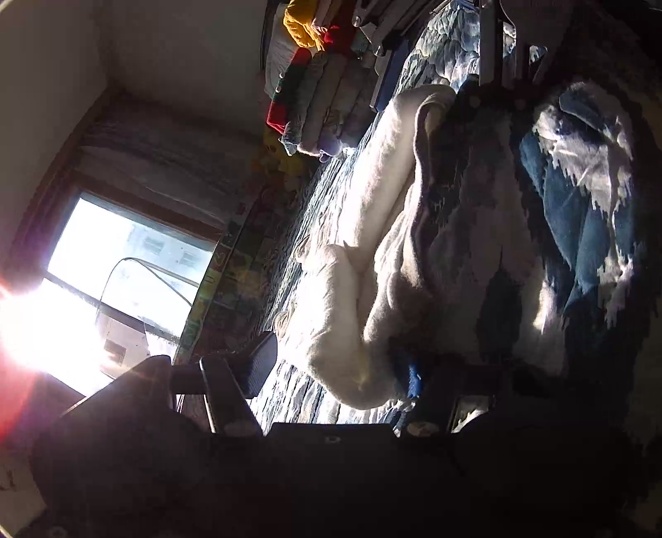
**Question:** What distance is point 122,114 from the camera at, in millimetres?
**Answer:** 1747 millimetres from the camera.

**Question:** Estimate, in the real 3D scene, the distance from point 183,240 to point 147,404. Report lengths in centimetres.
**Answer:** 207.8 centimetres

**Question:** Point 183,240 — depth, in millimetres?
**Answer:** It's roughly 1897 millimetres from the lens.

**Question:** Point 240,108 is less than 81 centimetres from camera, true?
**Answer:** no

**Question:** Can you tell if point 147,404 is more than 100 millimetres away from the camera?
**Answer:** no

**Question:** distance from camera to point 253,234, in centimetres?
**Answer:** It's about 192.4 centimetres away.

